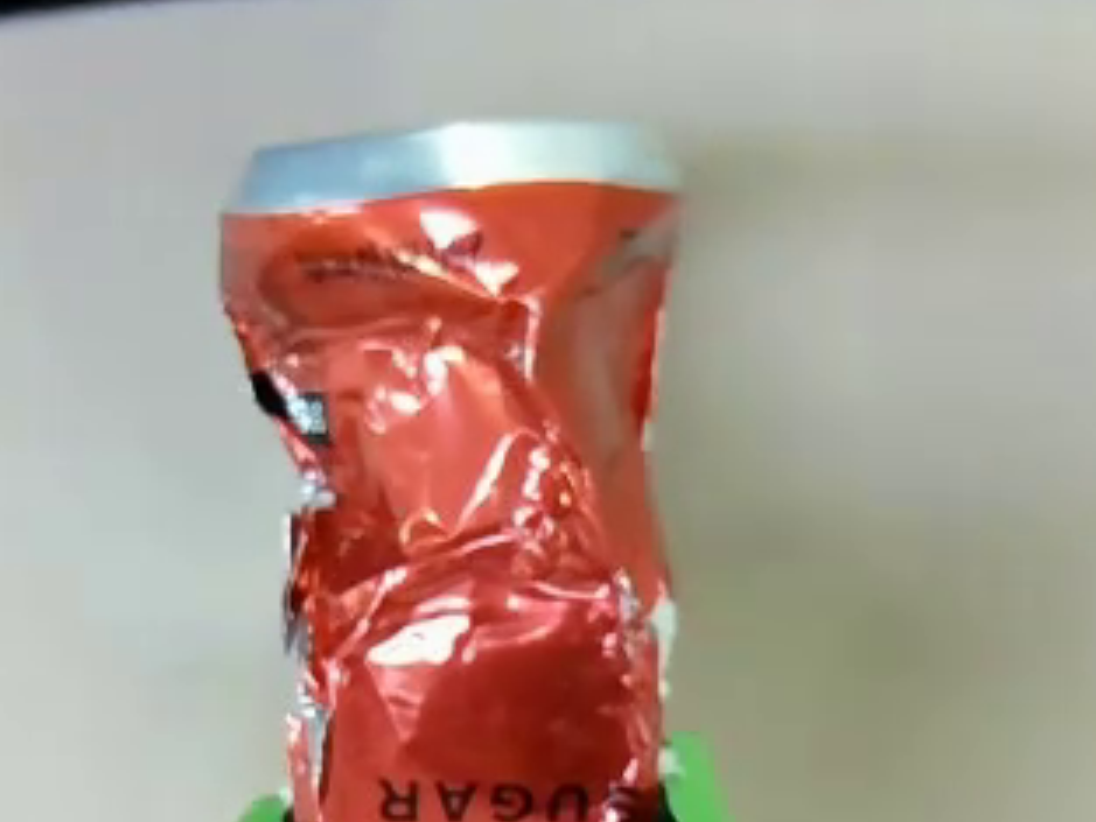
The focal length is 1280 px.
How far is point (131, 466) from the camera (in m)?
0.239
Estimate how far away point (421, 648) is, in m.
0.130
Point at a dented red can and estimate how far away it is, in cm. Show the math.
Pixel: (446, 295)
Edges: (299, 683), (660, 683)
Size in the image = 660 - 299 = 361 px
Physical size ≈ 3.8 cm
Depth = focal length * physical size / size in the image = 1280 * 3.8 / 361 = 13.5 cm
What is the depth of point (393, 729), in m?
0.131
